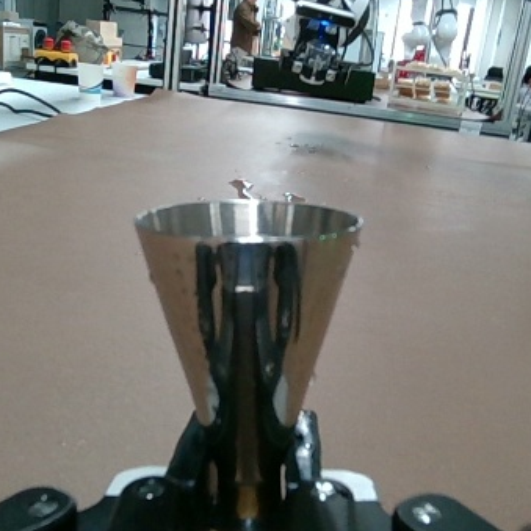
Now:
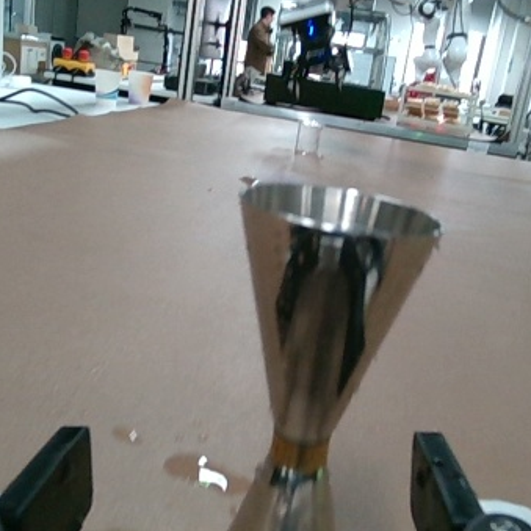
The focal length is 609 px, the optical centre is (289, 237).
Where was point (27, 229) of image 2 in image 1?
[5, 261]
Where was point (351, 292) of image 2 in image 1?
moved
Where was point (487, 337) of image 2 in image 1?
[497, 366]
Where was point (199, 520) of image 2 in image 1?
out of view
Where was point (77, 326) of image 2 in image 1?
[59, 385]
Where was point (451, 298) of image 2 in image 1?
[456, 318]
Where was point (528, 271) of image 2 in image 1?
out of view
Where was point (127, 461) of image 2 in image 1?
out of view
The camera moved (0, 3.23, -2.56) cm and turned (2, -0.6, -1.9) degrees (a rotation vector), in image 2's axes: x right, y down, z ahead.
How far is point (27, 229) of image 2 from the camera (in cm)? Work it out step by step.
Same point in image 1: (5, 261)
Lens distortion: small
Without the rotation = (5, 261) rotated by (-2, 0.6, 1.9) degrees = (11, 273)
Shift in y = 273 - 229 = 44 px
Pixels from centre = 273 - 237 = 36 px
Depth = (focal length × move down - pixels from centre × move ahead) / shift = (609 × 3.23 - 36 × (-2.56)) / 44 = (1967.07 - (-92.16)) / 44 = 2059.23 / 44 = 46.8 cm
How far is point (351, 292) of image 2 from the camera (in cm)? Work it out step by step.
Same point in image 1: it moved, so can't triangulate
Estimated depth ≈ 12.6 cm
